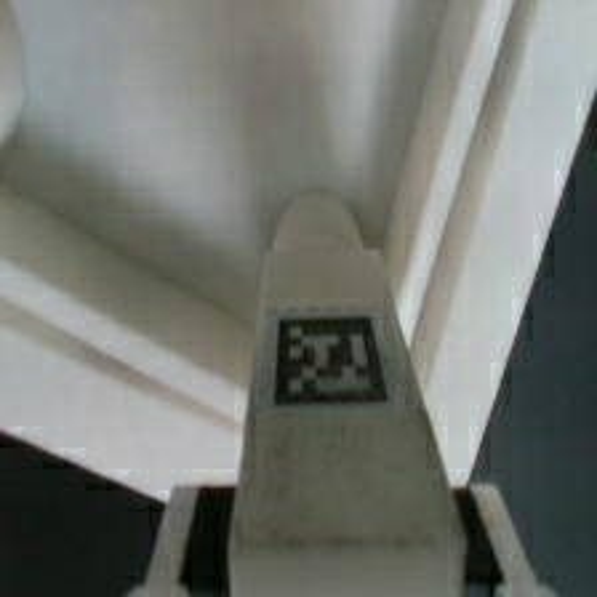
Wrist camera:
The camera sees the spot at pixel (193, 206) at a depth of 141 millimetres.
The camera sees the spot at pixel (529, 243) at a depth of 116 millimetres.
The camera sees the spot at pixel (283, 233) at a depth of 132 millimetres.
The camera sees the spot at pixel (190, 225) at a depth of 142 millimetres.
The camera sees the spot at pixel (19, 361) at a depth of 130 millimetres.
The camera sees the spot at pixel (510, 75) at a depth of 107 millimetres.
